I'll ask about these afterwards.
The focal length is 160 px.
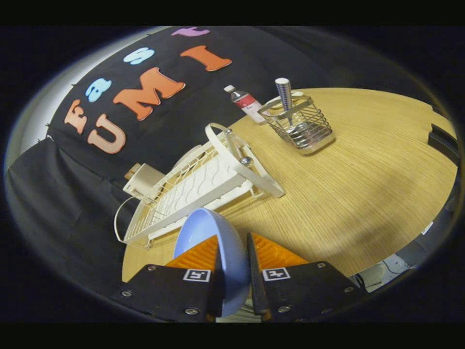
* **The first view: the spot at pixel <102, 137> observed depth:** 72 cm
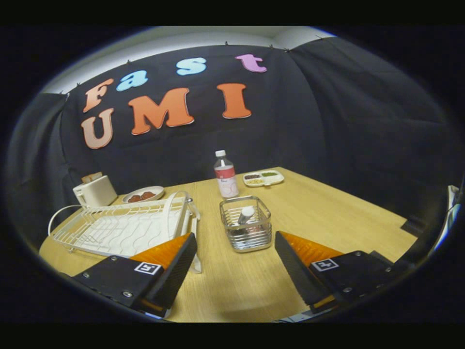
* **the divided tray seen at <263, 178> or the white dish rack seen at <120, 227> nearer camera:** The white dish rack
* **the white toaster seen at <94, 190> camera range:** 48 cm
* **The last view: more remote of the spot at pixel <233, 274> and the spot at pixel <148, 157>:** The spot at pixel <148, 157>
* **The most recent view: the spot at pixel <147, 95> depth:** 66 cm
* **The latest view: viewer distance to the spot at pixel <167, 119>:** 72 cm
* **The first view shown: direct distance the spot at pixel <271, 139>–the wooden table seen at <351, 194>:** 26 cm
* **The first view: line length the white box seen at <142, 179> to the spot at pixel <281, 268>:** 70 cm
